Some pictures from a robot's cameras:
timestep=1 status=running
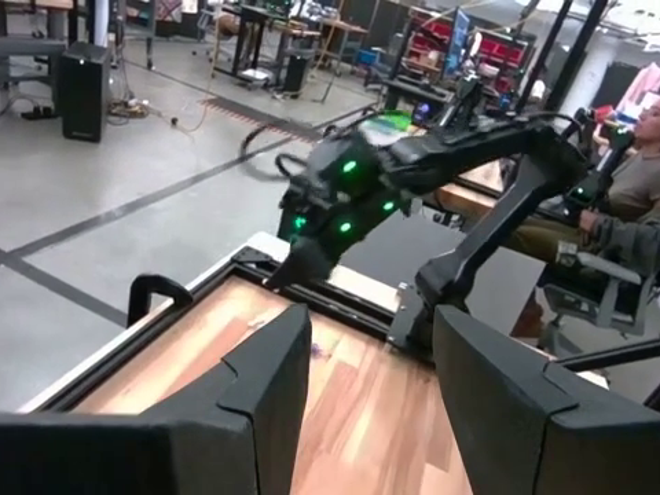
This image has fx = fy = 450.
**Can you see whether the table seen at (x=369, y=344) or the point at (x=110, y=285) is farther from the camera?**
The point at (x=110, y=285)

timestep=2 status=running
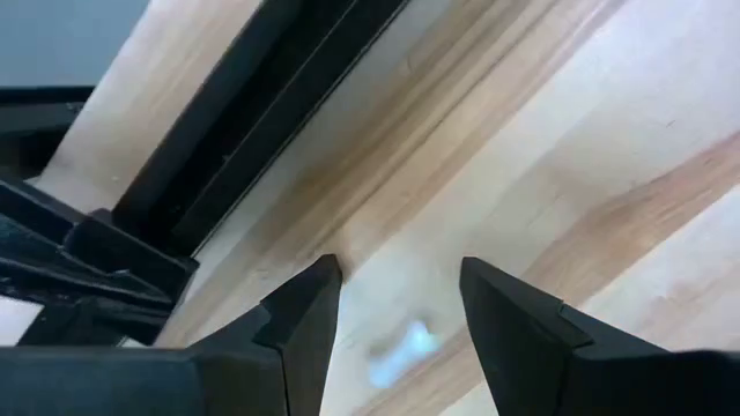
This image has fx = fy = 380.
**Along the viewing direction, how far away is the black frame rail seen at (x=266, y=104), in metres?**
About 0.08 metres

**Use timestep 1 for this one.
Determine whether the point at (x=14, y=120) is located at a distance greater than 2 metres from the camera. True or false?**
True

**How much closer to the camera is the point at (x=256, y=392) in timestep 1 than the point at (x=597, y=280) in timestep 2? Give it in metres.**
0.03 metres

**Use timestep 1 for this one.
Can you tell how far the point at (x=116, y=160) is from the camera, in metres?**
About 3.15 metres

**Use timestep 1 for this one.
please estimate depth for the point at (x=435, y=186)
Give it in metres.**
About 0.55 metres

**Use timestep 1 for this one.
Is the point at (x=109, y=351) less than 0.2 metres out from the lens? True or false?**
False

